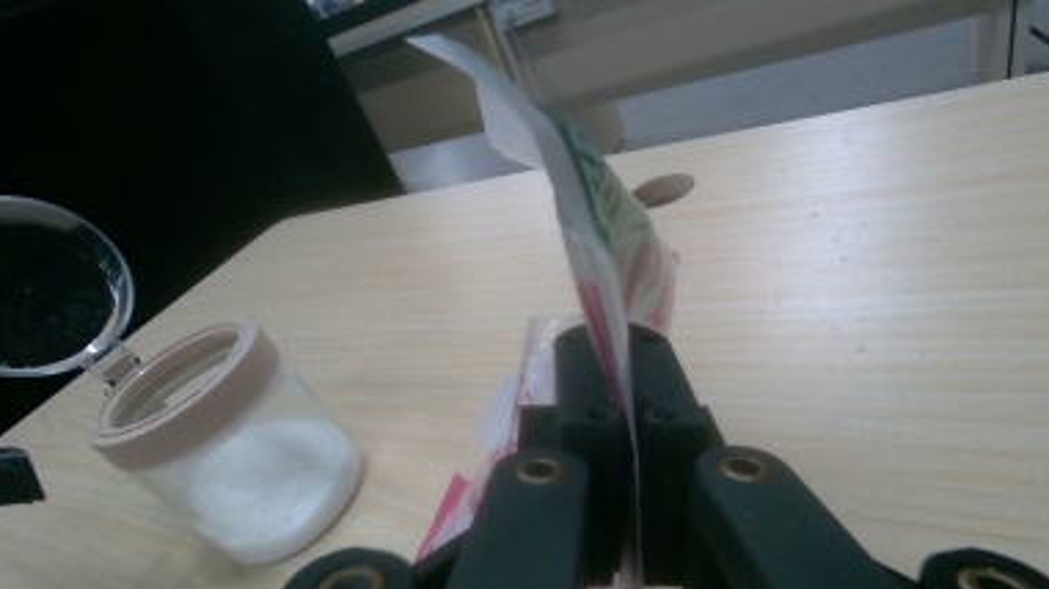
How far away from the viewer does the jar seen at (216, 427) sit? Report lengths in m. 0.238 m
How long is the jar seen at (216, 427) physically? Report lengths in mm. 114 mm
